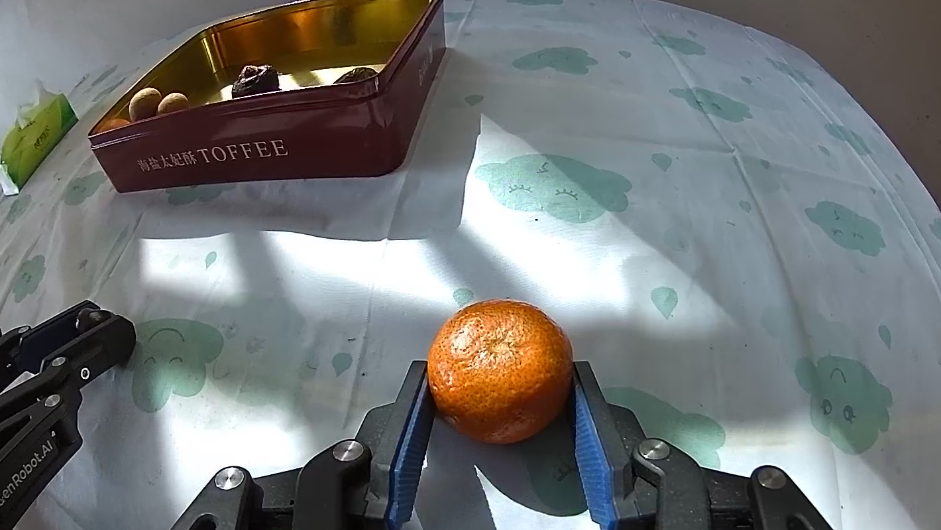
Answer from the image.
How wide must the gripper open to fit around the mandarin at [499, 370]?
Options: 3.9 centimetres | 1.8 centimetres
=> 3.9 centimetres
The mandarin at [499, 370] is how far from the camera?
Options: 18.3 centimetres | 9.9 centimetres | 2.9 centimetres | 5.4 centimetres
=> 9.9 centimetres
